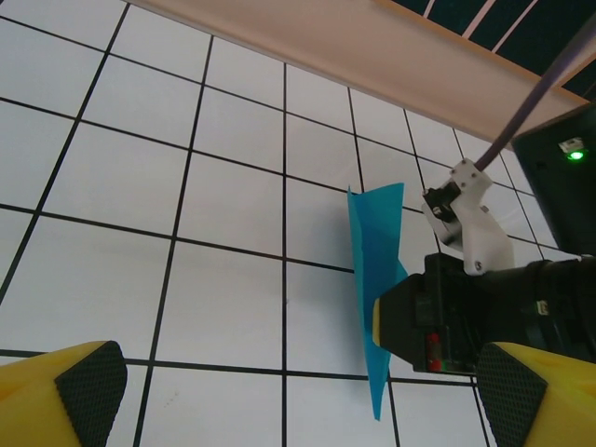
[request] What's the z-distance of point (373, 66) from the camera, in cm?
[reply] 55.1
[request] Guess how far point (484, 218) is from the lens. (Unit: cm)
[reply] 24.2
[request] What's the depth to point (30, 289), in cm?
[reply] 24.6
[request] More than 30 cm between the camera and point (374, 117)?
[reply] Yes
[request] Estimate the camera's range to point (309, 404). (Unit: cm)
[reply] 28.4
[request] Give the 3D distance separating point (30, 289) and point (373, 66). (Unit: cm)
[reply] 51.0
